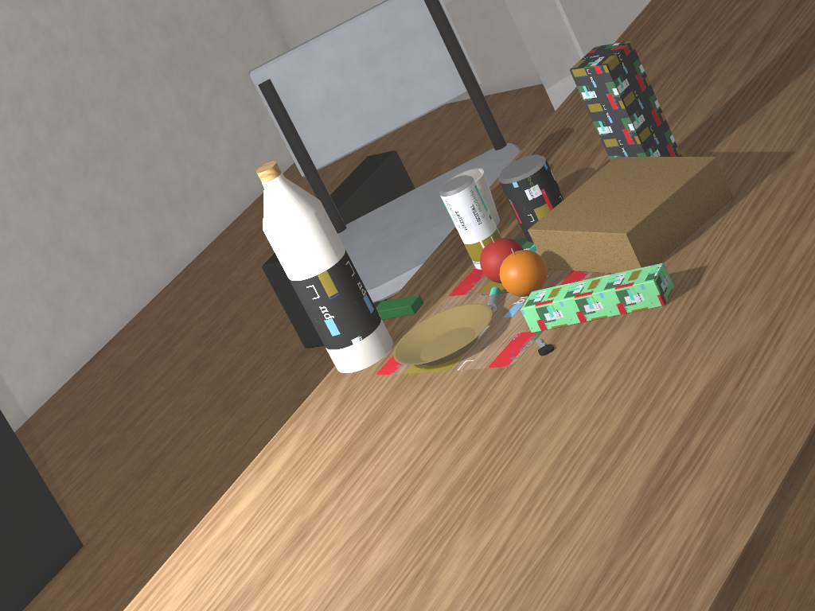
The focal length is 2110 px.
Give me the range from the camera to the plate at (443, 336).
About 2.89 m.
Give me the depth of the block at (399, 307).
Depth: 3.02 m.
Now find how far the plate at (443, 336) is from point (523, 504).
approx 0.53 m
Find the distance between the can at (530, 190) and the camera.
Roughly 2.99 m from the viewpoint.
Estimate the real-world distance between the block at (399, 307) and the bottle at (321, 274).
They're about 0.19 m apart.
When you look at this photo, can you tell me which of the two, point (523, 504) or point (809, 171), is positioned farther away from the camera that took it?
point (809, 171)
